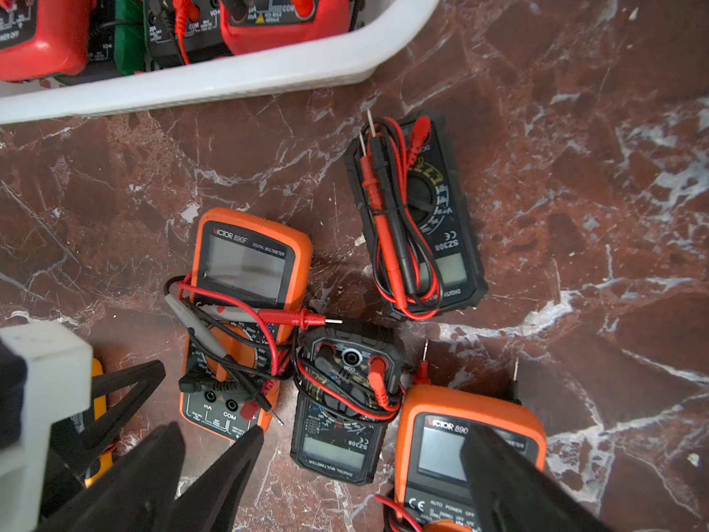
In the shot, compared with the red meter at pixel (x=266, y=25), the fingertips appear lower.
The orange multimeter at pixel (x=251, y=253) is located 131 millimetres from the end effector's fingertips.
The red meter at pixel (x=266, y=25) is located 194 millimetres from the end effector's fingertips.
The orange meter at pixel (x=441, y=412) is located 120 millimetres from the end effector's fingertips.
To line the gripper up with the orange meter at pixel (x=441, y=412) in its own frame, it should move 73 millimetres right and 69 millimetres down.
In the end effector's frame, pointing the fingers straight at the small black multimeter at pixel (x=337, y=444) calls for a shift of 11 millimetres right and 116 millimetres down.
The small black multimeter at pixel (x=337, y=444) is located 141 millimetres from the end effector's fingertips.
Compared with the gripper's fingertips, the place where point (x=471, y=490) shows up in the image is lower.
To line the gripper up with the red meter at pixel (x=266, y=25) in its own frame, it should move 32 millimetres left and 127 millimetres up.
